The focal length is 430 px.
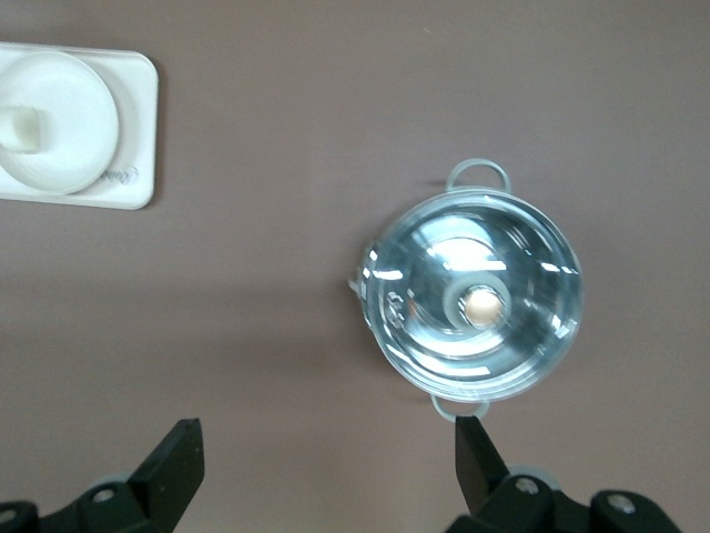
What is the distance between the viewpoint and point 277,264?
0.631m

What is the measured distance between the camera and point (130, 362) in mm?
658

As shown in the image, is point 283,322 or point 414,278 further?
point 283,322

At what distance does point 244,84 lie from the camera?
609mm

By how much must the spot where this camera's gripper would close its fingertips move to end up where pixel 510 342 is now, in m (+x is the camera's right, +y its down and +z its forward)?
(0.203, 0.033, 0.374)

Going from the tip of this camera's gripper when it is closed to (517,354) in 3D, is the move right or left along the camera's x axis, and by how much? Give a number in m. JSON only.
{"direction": "right", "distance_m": 0.206}

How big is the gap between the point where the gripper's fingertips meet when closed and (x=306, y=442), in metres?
0.535

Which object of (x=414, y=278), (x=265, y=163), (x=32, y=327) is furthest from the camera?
(x=32, y=327)

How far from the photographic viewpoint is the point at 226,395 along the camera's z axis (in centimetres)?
65.4

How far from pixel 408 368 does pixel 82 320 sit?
1.666ft

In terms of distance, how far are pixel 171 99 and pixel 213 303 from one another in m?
0.303

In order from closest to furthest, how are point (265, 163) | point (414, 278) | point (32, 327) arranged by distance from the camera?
point (414, 278) → point (265, 163) → point (32, 327)

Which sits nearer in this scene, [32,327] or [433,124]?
[433,124]

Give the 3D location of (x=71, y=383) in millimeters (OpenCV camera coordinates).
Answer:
(-449, 181, 666)

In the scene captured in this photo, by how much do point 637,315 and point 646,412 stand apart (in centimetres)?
14.4

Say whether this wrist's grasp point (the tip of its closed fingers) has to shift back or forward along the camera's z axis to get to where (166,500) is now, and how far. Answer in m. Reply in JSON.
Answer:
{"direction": "back", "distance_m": 0.044}

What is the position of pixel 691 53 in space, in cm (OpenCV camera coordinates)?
(44.6, -28.6, 56.9)

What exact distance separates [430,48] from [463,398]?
1.526ft

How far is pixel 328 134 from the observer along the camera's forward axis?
1.997ft

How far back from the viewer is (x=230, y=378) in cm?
65.1

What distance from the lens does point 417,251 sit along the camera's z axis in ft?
1.876

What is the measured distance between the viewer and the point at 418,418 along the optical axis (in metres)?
0.640

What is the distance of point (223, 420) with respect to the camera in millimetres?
658

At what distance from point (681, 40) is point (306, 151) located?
0.525 meters

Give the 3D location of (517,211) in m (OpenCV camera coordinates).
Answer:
(0.177, -0.063, 0.476)

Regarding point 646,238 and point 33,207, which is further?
point 33,207

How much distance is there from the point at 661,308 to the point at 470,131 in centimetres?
36.8
